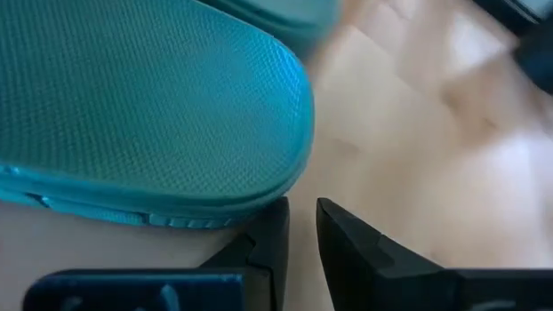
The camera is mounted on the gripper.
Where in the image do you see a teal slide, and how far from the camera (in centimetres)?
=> [123, 102], 7.9cm
